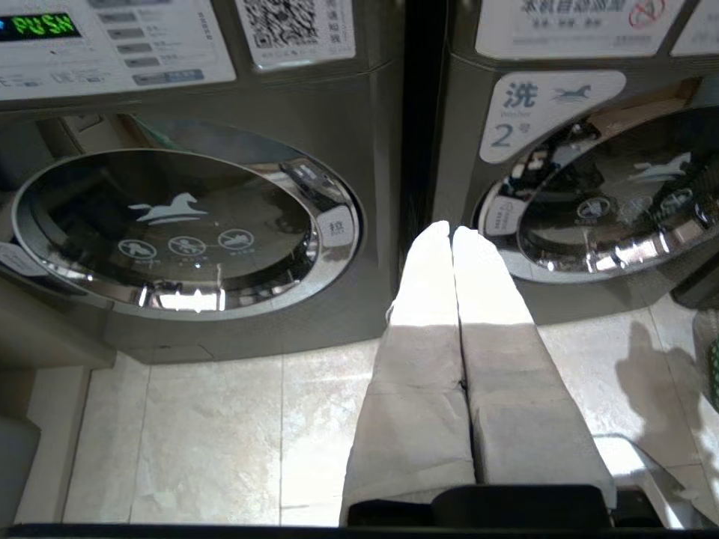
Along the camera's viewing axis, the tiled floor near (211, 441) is 1202 millimetres out.
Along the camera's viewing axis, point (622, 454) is 1110 millimetres out.
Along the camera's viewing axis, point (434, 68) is 586 millimetres out.
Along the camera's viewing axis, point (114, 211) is 720 millimetres out.
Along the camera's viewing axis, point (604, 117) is 590 millimetres out.
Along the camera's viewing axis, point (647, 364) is 1209 millimetres out.
